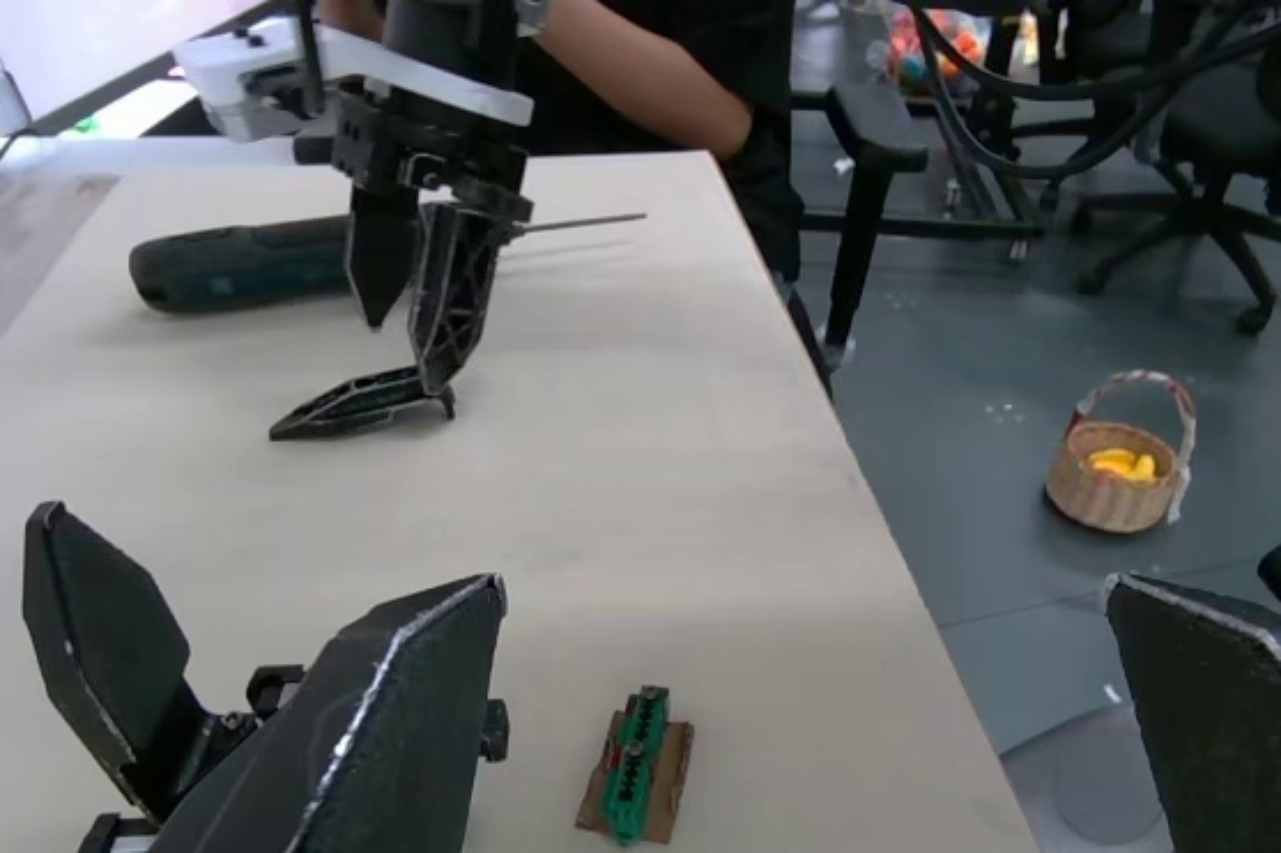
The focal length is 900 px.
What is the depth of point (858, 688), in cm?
29.7
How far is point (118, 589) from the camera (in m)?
0.161
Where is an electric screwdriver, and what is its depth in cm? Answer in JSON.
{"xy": [242, 258], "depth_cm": 43.2}
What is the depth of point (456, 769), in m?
0.086
